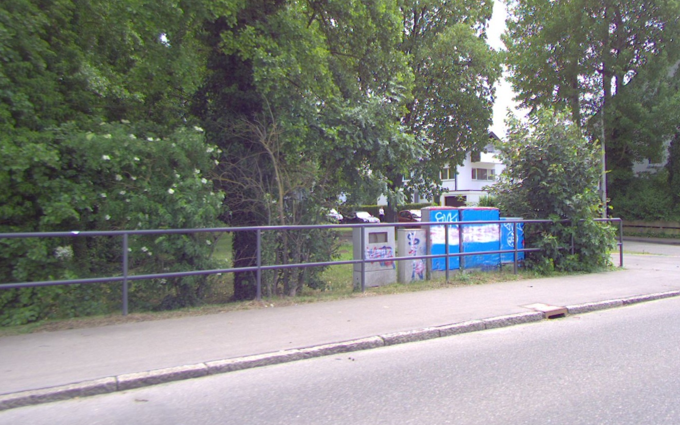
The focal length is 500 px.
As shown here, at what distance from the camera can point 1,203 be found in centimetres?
698

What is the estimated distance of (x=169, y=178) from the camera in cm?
765

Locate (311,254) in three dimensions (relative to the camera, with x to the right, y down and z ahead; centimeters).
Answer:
(-52, 76, 959)

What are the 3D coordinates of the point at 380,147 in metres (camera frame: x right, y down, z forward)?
(0.76, -1.17, 9.35)

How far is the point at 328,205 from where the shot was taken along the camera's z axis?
9.29 m

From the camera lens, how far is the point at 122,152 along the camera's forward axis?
23.6 ft

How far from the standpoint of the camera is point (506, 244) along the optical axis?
34.9 ft

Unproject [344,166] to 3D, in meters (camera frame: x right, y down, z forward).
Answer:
(0.09, -0.85, 9.72)

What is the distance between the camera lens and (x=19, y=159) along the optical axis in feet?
21.8

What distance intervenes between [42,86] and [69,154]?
107 centimetres

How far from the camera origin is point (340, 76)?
378 inches

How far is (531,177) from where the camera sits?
38.1ft

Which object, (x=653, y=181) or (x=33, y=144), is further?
(x=653, y=181)

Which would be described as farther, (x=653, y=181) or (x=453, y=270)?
(x=653, y=181)

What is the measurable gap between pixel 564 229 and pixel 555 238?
1.56 feet

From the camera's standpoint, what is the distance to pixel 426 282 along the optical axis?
945 centimetres

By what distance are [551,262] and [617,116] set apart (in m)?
18.7

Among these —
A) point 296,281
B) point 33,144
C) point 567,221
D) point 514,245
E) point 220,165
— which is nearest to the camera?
point 33,144

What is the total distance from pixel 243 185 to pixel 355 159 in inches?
90.5

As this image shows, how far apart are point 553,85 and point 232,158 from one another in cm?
3387

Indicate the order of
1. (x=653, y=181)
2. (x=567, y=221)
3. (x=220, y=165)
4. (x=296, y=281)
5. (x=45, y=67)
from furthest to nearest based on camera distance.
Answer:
1. (x=653, y=181)
2. (x=567, y=221)
3. (x=220, y=165)
4. (x=296, y=281)
5. (x=45, y=67)

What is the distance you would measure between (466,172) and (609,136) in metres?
26.7

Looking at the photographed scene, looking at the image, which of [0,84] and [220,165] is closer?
[0,84]
